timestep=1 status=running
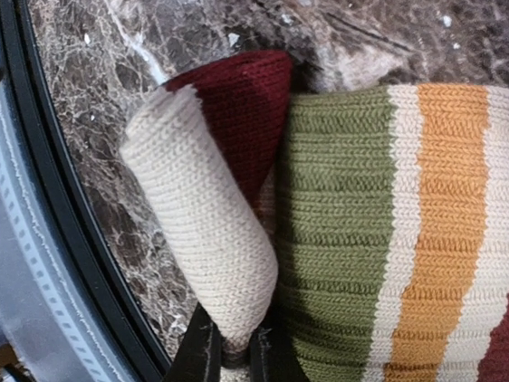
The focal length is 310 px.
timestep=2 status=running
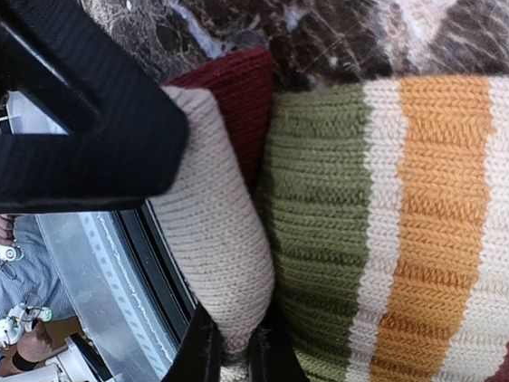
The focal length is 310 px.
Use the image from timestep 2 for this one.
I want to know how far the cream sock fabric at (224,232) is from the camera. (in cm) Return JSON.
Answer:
{"result_cm": 6.2}
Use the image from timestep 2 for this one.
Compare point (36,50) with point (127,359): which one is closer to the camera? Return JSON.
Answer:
{"result": "point (36,50)"}
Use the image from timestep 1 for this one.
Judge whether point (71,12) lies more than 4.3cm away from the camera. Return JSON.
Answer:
{"result": true}
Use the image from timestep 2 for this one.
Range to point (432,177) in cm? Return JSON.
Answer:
{"result_cm": 4.6}
